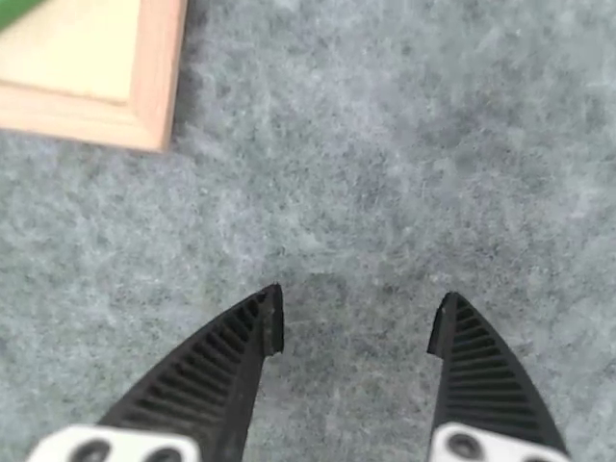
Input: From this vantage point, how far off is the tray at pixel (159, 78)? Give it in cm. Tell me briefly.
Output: Roughly 11.0 cm.
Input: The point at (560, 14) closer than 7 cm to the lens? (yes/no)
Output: no
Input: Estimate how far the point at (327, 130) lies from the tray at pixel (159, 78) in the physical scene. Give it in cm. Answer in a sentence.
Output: That's roughly 4.7 cm.
